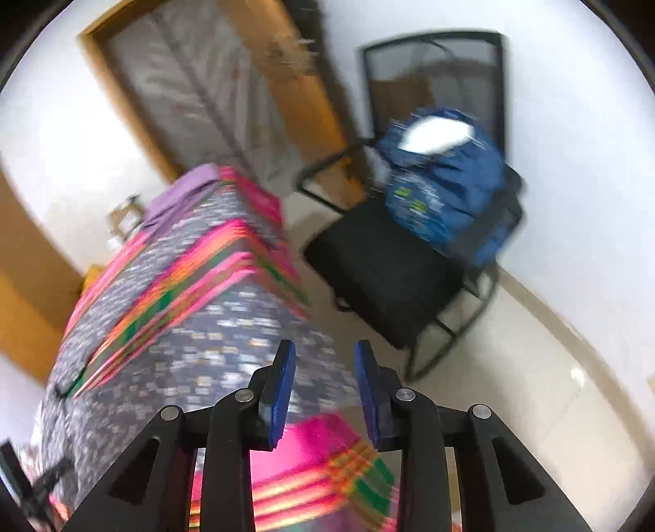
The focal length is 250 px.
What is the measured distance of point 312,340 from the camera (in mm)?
187

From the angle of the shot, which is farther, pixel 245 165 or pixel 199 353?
pixel 245 165

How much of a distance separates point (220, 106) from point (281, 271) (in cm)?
162.4

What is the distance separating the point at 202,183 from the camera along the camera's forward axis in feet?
1.554

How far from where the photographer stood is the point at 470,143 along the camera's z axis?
333 millimetres

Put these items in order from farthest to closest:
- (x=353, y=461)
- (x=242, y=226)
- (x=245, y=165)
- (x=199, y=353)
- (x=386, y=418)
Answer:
(x=245, y=165), (x=242, y=226), (x=199, y=353), (x=353, y=461), (x=386, y=418)

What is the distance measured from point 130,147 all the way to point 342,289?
4.679ft

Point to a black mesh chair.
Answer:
[392,278]

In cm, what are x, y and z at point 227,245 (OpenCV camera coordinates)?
(-12.0, -4.3, 28.8)

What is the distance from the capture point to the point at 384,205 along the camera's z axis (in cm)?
70.2

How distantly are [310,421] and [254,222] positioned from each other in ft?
0.952

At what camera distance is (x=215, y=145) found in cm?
141.2

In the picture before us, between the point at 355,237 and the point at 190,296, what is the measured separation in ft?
1.589

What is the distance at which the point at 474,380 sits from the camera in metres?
0.581

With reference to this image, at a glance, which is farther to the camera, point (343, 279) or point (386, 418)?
point (343, 279)

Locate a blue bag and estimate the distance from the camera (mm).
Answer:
(446, 192), 398 mm

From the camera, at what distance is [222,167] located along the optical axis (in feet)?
1.784

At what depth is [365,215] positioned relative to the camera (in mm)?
699

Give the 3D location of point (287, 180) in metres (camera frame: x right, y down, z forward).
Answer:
(-0.303, -0.770, 1.809)
